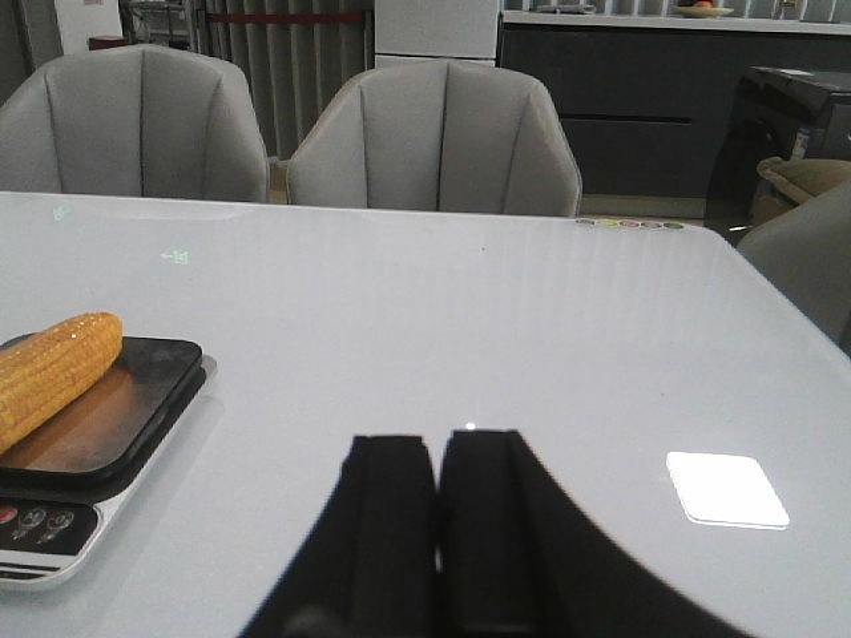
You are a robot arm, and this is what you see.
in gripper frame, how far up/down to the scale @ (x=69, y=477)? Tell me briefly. Go 0.129 meters down.
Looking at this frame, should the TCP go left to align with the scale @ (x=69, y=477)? Yes.
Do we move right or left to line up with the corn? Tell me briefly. Left, that's it.
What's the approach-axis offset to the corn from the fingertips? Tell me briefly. About 0.228 meters, forward only.
